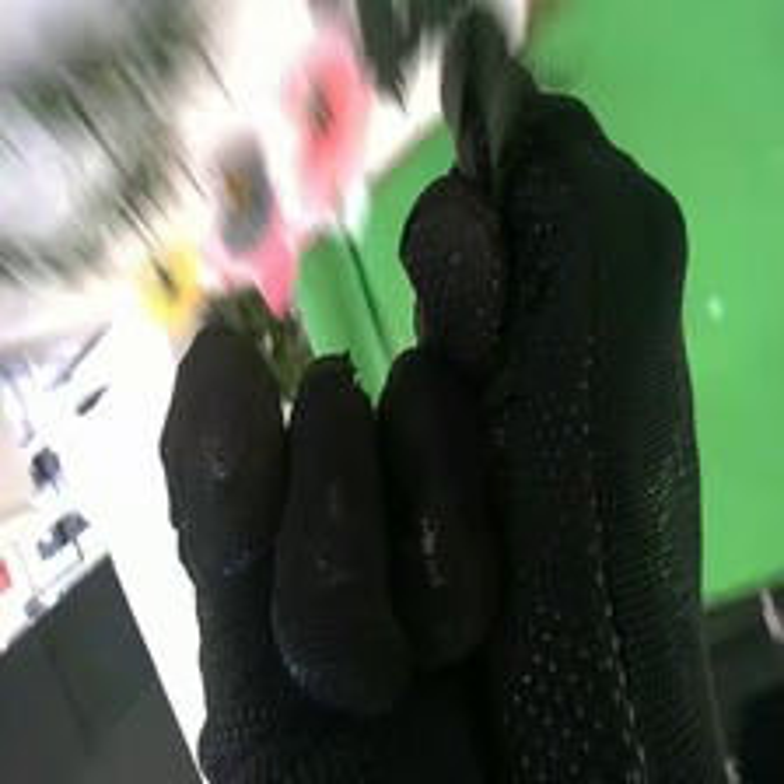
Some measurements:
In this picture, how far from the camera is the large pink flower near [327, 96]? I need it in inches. Its depth is about 7.8 inches.
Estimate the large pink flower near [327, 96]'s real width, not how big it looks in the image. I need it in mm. 38 millimetres wide.
